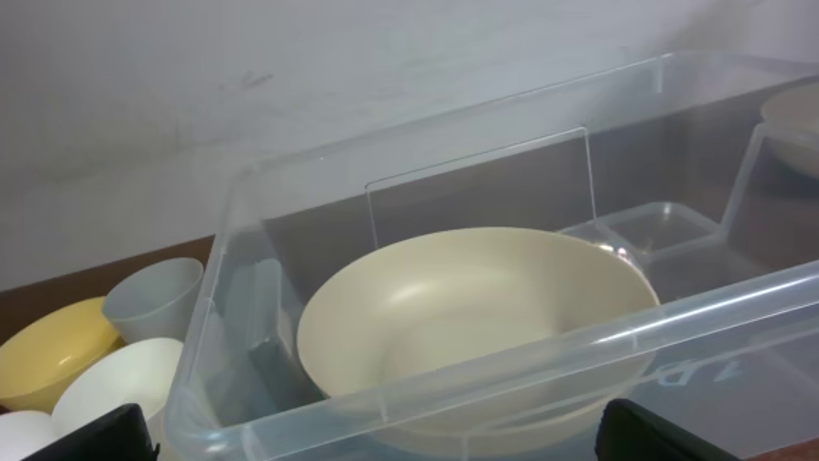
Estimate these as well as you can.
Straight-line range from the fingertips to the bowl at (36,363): 17.1 inches.
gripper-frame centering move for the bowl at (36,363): 11.8 inches to the left, 7.4 inches down.
